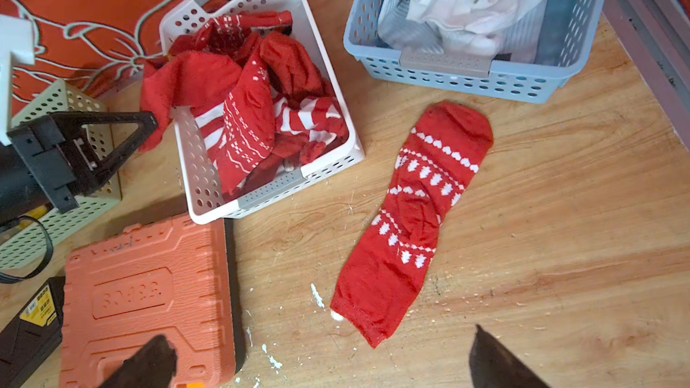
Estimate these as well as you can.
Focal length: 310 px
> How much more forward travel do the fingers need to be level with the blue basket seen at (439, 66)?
About 9.4 inches
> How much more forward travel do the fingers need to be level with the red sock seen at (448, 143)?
About 10.1 inches
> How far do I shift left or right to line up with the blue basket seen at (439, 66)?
4.2 inches to the right
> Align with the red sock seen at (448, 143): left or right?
Right
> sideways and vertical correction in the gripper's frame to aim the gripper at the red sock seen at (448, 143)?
5.3 inches to the right / 1.5 inches down
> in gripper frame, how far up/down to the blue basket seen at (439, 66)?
1.6 inches up
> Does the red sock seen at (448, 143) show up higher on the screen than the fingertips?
Yes
